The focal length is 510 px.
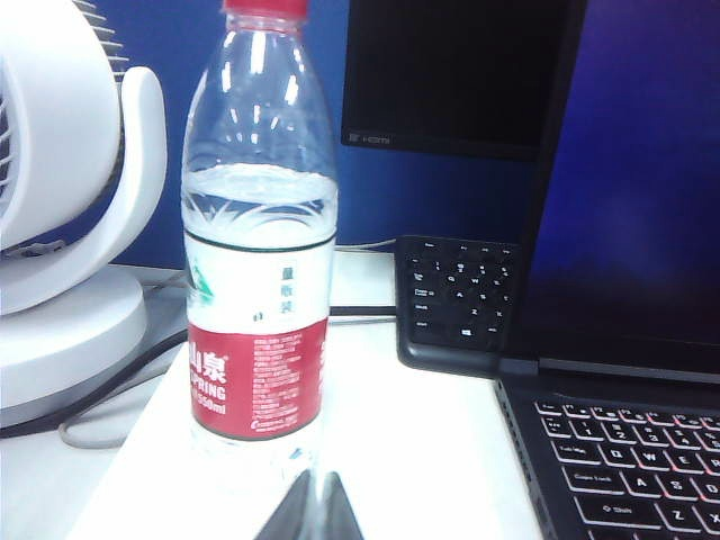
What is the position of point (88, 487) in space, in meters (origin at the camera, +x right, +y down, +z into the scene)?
(-0.154, 0.119, 0.281)

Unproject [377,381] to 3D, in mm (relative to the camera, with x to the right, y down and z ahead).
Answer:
(5, 71, 330)

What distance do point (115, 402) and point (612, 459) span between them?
30.8 centimetres

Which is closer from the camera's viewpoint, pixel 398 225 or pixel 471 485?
pixel 471 485

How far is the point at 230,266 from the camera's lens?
7.76 inches

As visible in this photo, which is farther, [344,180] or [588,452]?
[344,180]

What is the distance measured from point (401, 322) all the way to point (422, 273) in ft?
0.20

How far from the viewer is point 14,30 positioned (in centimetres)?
27.0

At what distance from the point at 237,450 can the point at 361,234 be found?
36.1 cm

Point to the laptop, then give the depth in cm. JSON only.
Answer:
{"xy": [630, 461], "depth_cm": 26.6}

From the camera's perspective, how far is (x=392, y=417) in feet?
0.98

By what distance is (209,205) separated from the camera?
0.19 m

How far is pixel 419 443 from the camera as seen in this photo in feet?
0.92

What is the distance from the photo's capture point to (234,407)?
0.727ft

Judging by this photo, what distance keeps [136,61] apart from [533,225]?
0.41m

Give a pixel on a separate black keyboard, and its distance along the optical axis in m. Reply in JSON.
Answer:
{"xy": [456, 298], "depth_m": 0.393}

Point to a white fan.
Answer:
(68, 225)

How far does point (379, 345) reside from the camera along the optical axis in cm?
37.0

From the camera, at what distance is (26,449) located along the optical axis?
0.995 ft

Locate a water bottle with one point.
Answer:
(260, 248)

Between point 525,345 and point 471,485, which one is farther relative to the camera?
point 525,345
